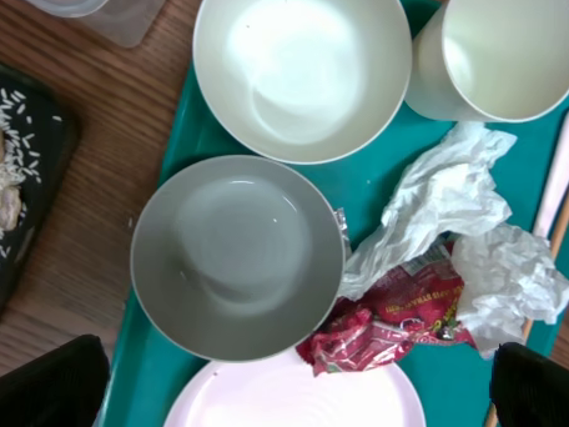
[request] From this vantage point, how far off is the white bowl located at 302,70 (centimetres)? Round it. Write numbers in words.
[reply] Twenty-six centimetres.
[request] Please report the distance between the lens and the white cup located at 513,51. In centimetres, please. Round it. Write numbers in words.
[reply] Twenty-three centimetres.
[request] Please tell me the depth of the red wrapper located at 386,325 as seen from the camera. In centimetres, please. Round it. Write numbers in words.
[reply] Twenty-four centimetres.
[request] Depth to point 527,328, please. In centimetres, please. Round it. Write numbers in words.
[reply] Thirty centimetres.
